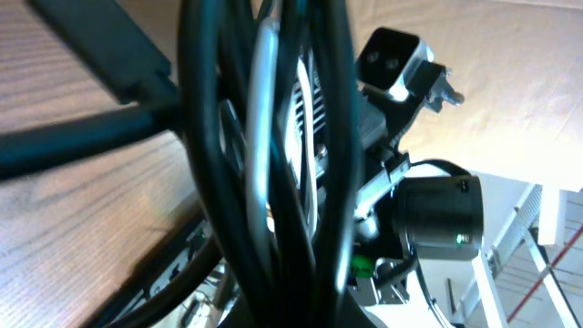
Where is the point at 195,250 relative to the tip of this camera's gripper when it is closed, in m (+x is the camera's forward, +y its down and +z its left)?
(0.308, 0.083, 0.133)

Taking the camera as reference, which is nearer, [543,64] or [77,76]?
[77,76]

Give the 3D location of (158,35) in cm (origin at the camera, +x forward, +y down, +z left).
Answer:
(29.2, -12.8, 13.5)

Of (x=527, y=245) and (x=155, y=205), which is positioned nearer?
(x=155, y=205)

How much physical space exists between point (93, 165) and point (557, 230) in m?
4.230

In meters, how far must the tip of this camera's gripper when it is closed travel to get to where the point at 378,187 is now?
0.098

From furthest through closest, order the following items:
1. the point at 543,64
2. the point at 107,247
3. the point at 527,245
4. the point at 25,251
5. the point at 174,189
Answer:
the point at 527,245 > the point at 543,64 > the point at 174,189 > the point at 107,247 > the point at 25,251

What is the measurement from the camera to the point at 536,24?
655 millimetres

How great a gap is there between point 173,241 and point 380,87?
32.8cm

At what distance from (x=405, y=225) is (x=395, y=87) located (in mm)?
101

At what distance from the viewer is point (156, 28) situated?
28.7cm

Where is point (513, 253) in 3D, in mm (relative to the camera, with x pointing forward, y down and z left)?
(3553, 1083, -2664)

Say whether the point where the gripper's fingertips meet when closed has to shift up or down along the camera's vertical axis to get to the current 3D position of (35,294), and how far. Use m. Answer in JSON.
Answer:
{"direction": "down", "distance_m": 0.071}

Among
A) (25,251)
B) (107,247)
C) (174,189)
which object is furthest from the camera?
(174,189)

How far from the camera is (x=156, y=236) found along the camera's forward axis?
1.204 ft

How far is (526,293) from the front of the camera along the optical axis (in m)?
3.589

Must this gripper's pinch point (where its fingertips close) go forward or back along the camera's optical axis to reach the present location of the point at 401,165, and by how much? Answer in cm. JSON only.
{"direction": "forward", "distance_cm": 8.6}

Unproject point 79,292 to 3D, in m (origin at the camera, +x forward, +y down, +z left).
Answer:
(0.276, 0.120, 0.202)

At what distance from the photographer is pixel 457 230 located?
20.5cm

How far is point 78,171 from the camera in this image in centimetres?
24.6

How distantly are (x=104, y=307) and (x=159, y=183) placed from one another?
14.1cm

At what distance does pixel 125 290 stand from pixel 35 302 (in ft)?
0.324

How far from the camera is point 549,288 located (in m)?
3.308

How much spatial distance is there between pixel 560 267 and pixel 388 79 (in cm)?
440.0

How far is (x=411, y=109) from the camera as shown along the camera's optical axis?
0.197 meters

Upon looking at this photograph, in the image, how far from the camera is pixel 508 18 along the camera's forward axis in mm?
662

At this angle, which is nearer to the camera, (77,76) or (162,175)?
(77,76)
